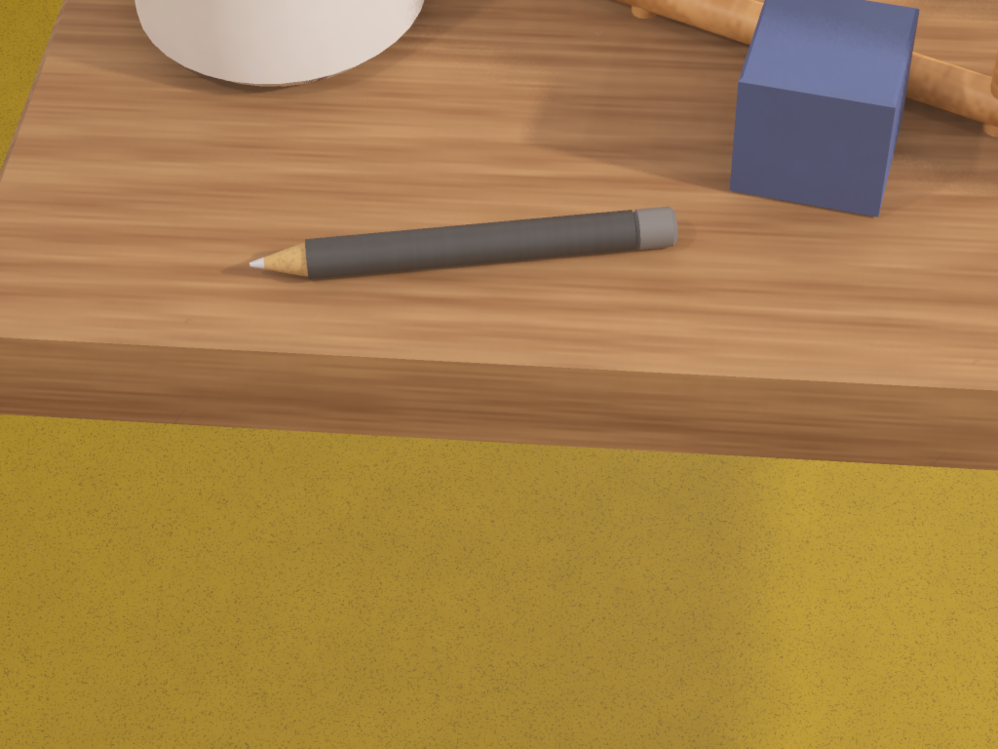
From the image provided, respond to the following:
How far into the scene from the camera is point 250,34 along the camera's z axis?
18.35 inches

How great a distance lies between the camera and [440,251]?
1.437ft

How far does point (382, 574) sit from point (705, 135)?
96.8cm

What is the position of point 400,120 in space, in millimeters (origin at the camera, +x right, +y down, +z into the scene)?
(-23, -59, 476)

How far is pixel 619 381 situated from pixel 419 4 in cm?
11.9

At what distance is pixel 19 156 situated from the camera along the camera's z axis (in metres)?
0.47

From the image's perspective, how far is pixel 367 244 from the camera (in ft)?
1.44

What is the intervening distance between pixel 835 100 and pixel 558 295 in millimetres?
71

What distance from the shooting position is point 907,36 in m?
0.44

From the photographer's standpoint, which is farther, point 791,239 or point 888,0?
point 888,0

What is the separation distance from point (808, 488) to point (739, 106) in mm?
1035

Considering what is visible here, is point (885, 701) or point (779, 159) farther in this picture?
point (885, 701)

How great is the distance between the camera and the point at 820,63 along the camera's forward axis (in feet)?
1.43

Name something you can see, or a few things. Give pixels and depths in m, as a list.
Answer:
- block [823, 101]: 0.430 m

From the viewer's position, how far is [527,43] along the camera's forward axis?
493mm

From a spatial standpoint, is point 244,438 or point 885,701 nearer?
point 885,701

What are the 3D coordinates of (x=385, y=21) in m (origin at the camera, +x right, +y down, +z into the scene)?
(-0.027, -0.083, 0.479)

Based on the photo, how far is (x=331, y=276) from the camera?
44.0 centimetres
